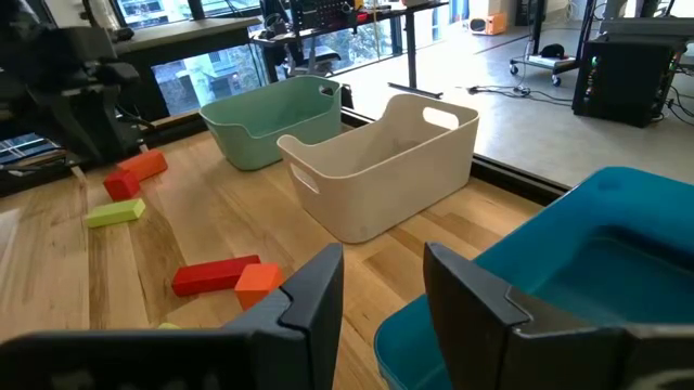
> Which way would you flick the yellow-green block at (121,211), right or left from the camera's view, to shrink its gap to the orange block at (261,280)?
right
> To group a napkin with the yellow-green block at (121,211), which side of the photo, left or right, should it be placed on?
left
> If the camera pans right, does the red block at (210,276) leave the frame earlier or later than whatever is at the centre right now?
earlier
